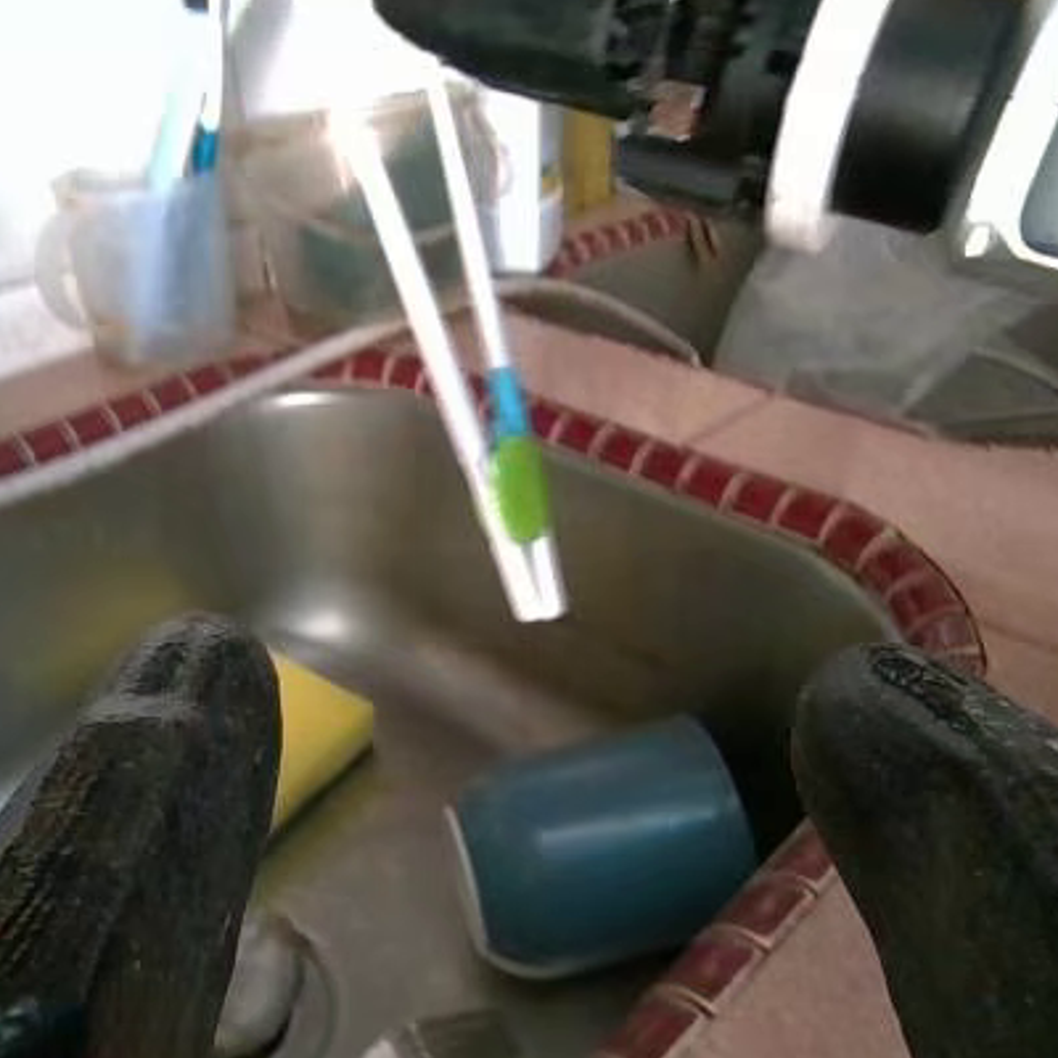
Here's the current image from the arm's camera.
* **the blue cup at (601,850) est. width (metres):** 0.10
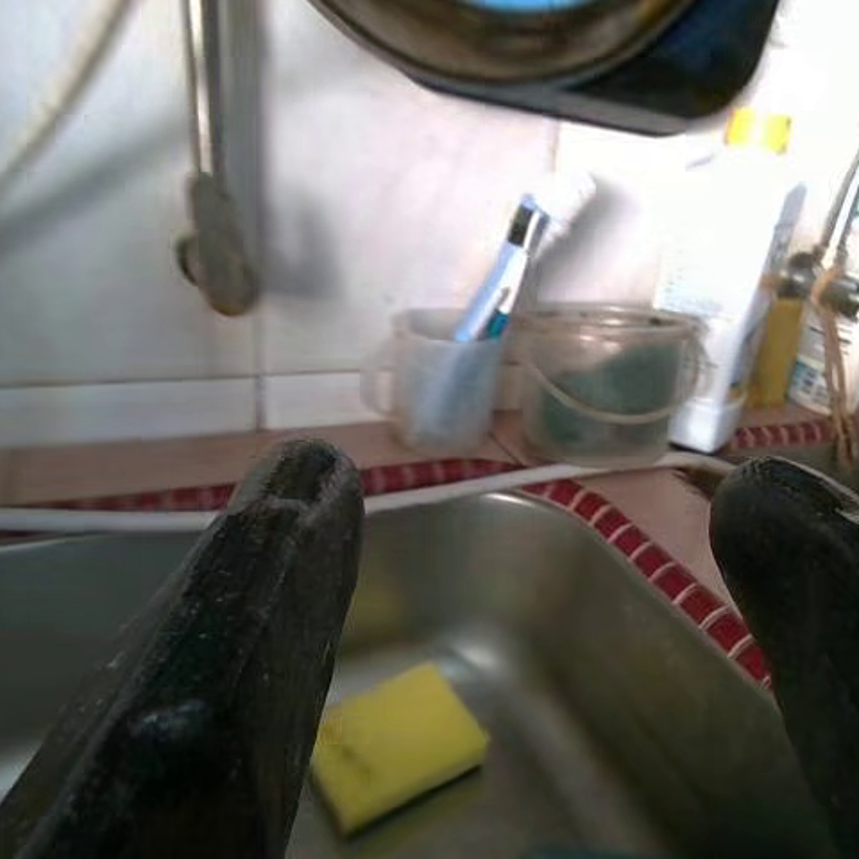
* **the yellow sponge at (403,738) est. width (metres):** 0.09
